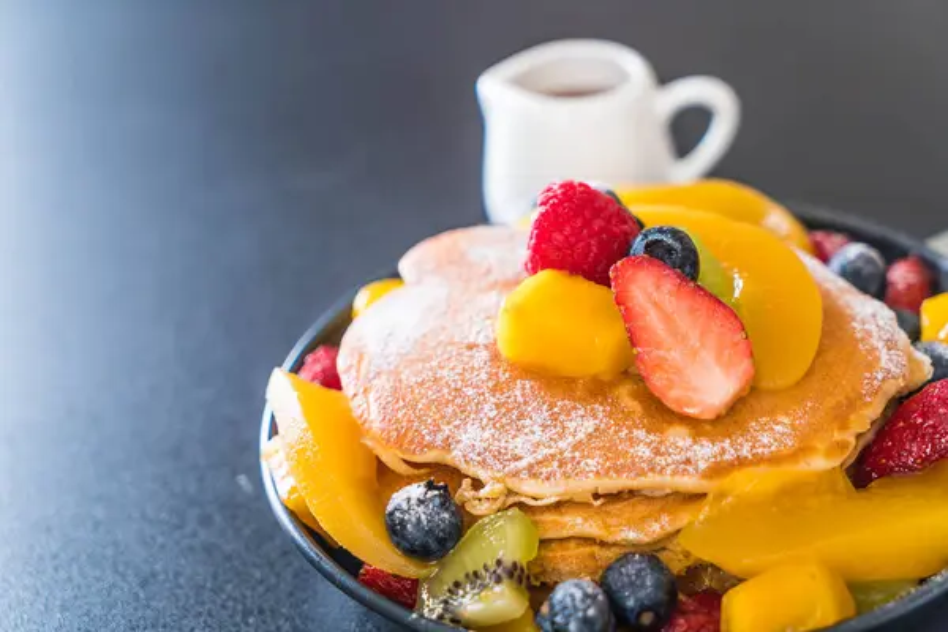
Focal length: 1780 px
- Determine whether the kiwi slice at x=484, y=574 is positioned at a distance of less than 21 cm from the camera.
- no
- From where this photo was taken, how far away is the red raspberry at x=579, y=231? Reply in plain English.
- Looks like 36.6 cm.
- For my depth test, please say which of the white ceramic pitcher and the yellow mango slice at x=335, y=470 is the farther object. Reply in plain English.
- Looks like the white ceramic pitcher.
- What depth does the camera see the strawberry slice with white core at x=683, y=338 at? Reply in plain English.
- Around 34.9 cm.
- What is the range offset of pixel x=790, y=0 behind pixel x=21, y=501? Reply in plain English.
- Approximately 20.5 cm.
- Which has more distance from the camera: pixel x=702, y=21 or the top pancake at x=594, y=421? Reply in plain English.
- Pixel x=702, y=21 is the farther one.
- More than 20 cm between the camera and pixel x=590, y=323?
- yes
